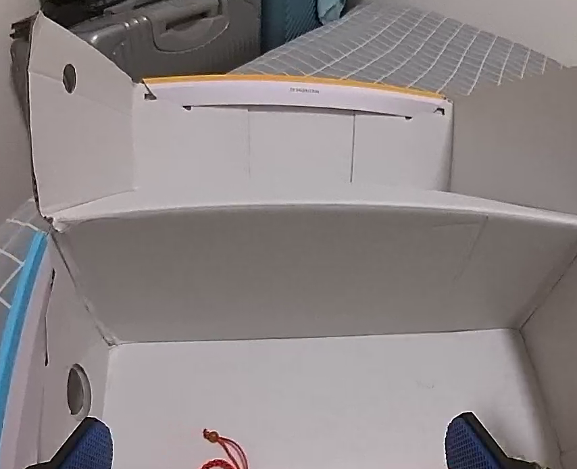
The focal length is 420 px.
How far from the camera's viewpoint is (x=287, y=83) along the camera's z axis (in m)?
0.415

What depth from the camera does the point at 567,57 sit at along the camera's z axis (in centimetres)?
92.0

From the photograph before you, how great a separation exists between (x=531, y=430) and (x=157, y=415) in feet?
0.873

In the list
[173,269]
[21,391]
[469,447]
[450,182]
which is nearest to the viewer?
[469,447]

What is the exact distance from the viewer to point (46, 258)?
7.14 inches

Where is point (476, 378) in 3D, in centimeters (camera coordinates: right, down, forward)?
(14.1, 10.1, 27.2)

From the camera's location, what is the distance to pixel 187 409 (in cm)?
24.2

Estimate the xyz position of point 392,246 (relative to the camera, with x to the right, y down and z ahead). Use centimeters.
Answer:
(5.8, 0.6, 22.8)

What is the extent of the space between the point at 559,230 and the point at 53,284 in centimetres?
29.9

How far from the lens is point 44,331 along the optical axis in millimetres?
174

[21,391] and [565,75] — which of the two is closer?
[21,391]

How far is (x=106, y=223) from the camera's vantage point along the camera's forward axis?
7.67 inches

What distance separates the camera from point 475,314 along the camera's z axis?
11.24 inches

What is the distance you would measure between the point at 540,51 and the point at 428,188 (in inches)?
35.80

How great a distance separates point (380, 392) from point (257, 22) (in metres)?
0.779

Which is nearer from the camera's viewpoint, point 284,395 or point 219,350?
point 284,395

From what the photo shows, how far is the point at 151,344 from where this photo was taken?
27.3 centimetres

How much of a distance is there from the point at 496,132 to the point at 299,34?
2.320ft

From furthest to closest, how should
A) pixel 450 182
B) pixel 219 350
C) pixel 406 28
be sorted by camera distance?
pixel 406 28, pixel 450 182, pixel 219 350

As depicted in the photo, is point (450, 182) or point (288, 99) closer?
point (288, 99)

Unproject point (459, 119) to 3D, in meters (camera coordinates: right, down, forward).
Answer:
(0.191, -0.136, 0.433)

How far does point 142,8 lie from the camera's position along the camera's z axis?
59.1 centimetres

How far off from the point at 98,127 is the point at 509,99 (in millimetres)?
349
